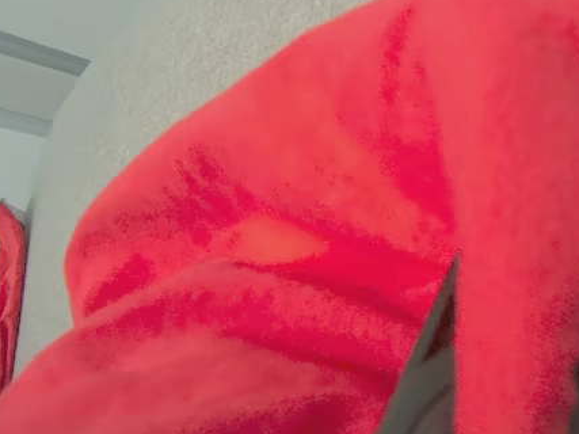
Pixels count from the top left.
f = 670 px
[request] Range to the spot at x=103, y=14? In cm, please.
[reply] 102.7
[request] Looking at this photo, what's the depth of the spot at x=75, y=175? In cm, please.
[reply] 48.3
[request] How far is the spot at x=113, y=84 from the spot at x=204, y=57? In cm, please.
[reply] 16.4
